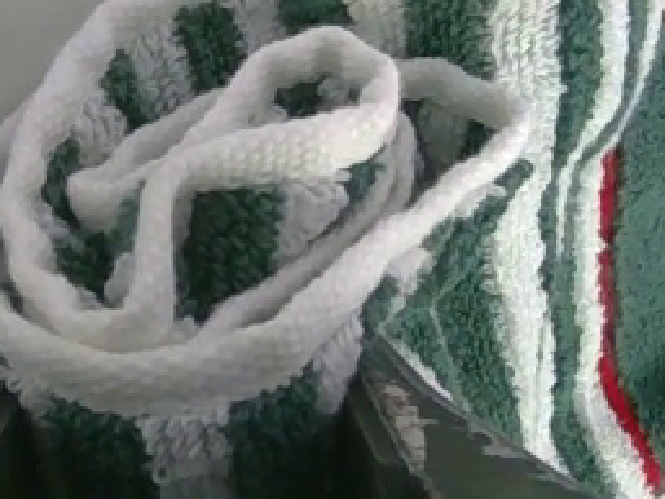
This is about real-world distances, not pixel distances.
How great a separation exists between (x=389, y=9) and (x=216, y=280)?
41 millimetres

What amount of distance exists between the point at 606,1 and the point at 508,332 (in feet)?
0.181

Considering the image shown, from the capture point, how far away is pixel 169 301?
0.107 meters

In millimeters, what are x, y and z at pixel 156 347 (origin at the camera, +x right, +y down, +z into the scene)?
(-17, 9, 106)

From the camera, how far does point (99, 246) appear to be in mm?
115

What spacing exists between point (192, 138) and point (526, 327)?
0.090 m

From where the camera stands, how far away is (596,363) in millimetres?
228

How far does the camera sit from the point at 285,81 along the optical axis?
118mm

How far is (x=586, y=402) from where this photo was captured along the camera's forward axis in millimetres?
230

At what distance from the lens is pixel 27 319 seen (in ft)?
0.355

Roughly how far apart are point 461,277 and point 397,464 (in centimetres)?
7.5

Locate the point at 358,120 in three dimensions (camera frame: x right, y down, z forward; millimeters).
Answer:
(2, -13, 113)

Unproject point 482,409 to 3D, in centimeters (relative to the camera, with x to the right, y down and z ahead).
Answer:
(2.3, 2.6, 18.7)

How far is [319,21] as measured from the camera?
0.131 metres

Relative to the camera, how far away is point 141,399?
104 millimetres

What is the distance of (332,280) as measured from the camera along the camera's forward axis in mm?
112
